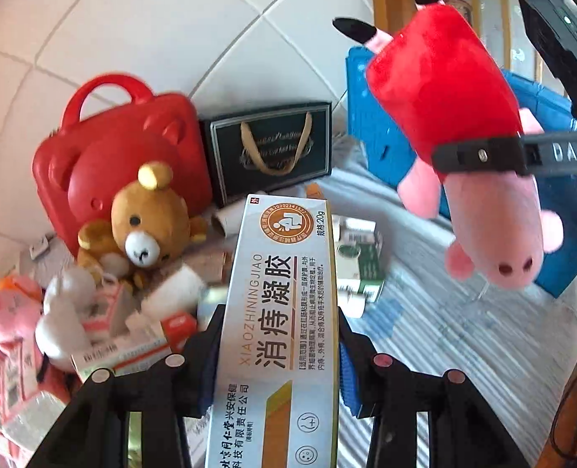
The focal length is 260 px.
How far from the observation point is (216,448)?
0.197 ft

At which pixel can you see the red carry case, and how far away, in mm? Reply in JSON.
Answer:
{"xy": [111, 161], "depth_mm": 288}

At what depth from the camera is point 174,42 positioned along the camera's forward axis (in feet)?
1.440

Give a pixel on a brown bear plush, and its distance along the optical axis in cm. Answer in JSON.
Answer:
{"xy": [144, 223], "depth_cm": 27.3}

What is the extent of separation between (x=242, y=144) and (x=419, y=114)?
362 mm

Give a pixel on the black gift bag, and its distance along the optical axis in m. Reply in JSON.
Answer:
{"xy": [269, 148], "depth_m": 0.474}

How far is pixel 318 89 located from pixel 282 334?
845mm

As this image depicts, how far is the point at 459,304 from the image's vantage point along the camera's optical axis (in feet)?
0.934

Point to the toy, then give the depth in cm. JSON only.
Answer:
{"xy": [444, 102], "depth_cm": 11.9}

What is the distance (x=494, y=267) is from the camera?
97mm

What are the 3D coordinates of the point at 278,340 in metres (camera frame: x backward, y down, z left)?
(-0.087, 0.038, 0.004)

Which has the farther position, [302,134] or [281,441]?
[302,134]

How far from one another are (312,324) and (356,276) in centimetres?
21.3

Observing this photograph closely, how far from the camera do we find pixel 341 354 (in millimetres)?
86

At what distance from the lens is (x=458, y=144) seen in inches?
4.48

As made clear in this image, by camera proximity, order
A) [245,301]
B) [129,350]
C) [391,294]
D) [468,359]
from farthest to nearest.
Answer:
[391,294], [468,359], [129,350], [245,301]

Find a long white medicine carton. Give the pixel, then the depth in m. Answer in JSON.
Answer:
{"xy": [278, 340], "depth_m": 0.087}

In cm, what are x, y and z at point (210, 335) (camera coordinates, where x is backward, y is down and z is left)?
(-8.6, 3.7, 2.8)

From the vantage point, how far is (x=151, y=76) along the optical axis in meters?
0.454

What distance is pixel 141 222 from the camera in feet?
0.894

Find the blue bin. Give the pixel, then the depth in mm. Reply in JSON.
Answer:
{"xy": [378, 131], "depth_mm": 451}

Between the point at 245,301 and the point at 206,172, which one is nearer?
the point at 245,301

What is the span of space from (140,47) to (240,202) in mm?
459
